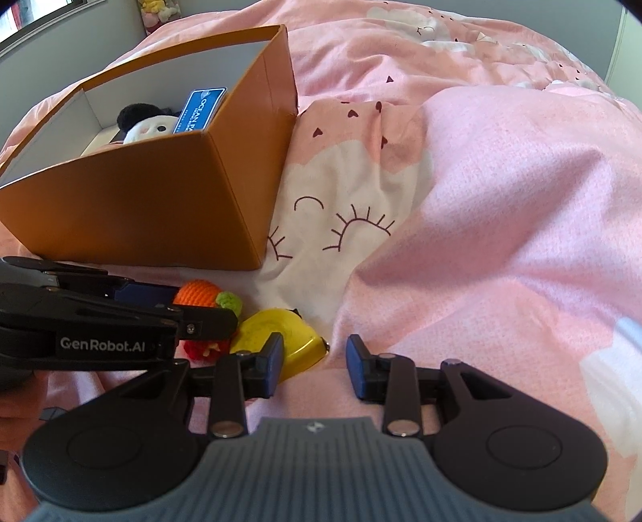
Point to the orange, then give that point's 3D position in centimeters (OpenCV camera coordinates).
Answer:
[197,295], at (-7.5, 1.6, 18.0)

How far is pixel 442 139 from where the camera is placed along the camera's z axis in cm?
16.9

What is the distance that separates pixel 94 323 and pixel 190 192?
0.089 m

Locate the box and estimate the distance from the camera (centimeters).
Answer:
(141, 201), 15.3 centimeters

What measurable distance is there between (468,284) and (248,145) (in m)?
0.151

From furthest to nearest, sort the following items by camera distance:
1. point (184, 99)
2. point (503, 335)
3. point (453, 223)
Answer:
1. point (184, 99)
2. point (453, 223)
3. point (503, 335)

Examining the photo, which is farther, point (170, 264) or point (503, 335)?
point (170, 264)

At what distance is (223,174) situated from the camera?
0.139 meters

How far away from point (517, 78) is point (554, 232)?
1.671ft

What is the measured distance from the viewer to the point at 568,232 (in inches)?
4.10

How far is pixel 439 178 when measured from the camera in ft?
0.494

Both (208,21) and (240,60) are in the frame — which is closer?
(240,60)

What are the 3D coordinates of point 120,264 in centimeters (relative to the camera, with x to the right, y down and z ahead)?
(-17.0, -0.5, 22.3)

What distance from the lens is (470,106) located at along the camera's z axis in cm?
15.6

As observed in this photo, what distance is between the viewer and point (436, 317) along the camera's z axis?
152 mm

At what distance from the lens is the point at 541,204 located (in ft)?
0.365

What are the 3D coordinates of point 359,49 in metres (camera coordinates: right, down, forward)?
(0.056, -0.290, 0.314)

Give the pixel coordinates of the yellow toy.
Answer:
[281,329]

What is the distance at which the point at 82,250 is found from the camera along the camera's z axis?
0.208m

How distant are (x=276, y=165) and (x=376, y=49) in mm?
255
